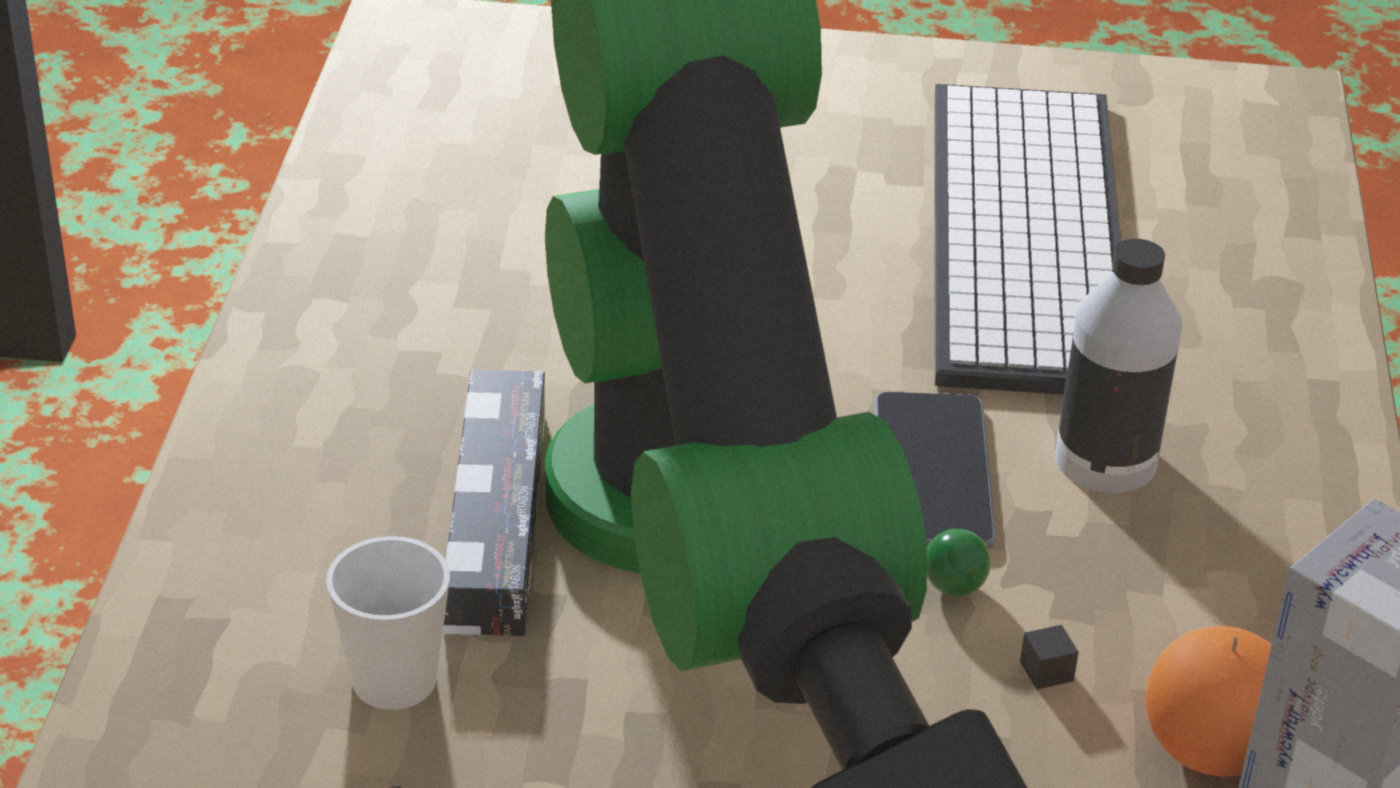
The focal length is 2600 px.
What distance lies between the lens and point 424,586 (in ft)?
4.79

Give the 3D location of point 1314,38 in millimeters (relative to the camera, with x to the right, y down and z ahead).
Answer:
(773, -447, 3274)

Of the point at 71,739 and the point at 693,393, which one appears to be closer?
the point at 693,393

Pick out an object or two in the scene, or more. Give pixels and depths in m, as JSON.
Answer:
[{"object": "phone", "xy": [944, 458], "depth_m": 1.633}, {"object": "ball", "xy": [957, 562], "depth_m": 1.520}]

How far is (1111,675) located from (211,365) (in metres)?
0.62

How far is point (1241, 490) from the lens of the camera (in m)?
1.63

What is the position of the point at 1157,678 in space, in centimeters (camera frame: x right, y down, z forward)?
(24.9, 15.5, 141.8)

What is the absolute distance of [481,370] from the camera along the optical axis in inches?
64.66

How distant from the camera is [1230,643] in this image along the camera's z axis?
1.41m

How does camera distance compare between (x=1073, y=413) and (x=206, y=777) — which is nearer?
(x=206, y=777)

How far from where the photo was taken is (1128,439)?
5.241 ft

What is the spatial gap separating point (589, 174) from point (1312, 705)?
765 millimetres

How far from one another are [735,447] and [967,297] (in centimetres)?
53.0

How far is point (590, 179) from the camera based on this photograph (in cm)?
188.1

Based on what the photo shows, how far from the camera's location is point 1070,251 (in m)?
1.80

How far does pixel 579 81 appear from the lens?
137.1 centimetres

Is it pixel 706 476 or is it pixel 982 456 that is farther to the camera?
pixel 982 456
